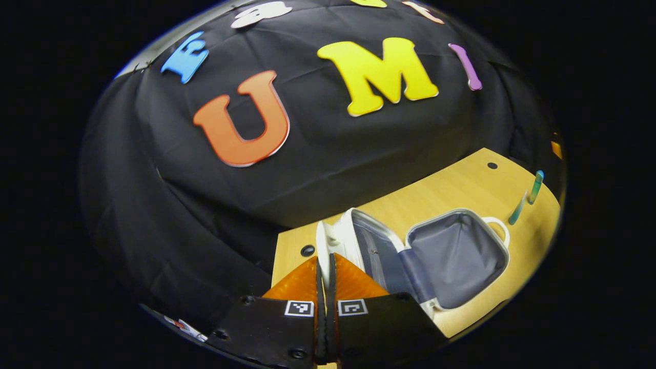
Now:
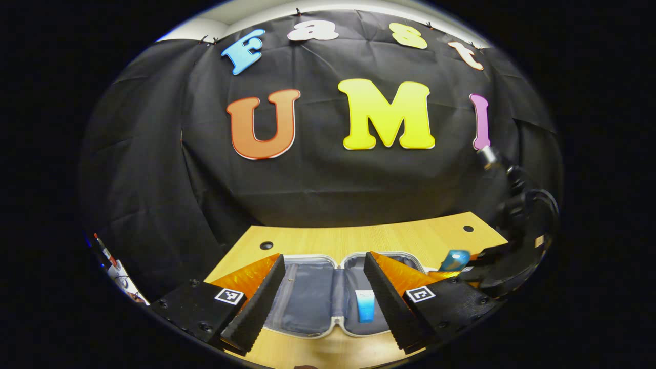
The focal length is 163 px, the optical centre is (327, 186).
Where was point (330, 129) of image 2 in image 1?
[328, 101]
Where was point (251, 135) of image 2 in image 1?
[236, 138]
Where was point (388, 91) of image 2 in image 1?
[375, 49]
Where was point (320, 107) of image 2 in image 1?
[305, 81]
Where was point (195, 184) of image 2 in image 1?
[199, 216]
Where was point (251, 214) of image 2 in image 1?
[274, 223]
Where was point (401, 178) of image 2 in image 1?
[418, 134]
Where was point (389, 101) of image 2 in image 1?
[380, 58]
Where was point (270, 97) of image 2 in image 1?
[240, 89]
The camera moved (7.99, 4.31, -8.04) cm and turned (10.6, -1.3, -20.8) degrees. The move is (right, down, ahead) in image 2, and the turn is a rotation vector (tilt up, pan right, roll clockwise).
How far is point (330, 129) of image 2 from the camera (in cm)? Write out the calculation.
Match in image 1: (328, 101)
Lens distortion: too large to triangulate
Estimated depth ≈ 51.6 cm
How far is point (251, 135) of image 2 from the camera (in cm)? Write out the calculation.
Match in image 1: (236, 138)
Lens distortion: too large to triangulate
Estimated depth ≈ 53.2 cm
